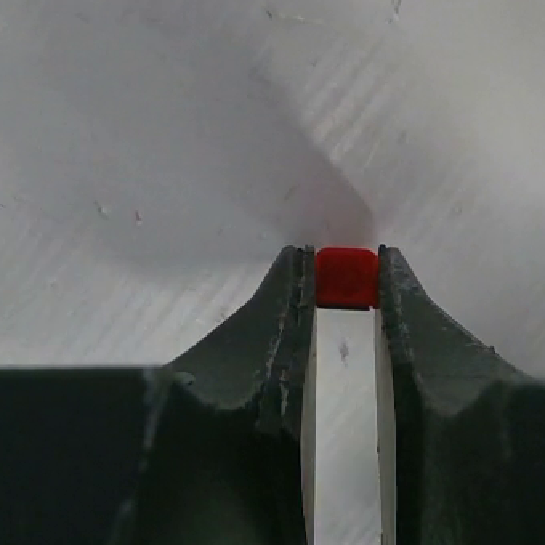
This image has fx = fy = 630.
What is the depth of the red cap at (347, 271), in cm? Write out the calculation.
True size ≈ 1.2 cm
Endpoints: (347, 249), (347, 308)
Size in the image = 308 − 249 = 59 px
Depth = focal length × true size / size in the image = 630 × 1.2 / 59 = 12.8 cm
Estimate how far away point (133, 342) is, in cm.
15.1
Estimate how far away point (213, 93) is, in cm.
13.5
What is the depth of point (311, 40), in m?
0.137
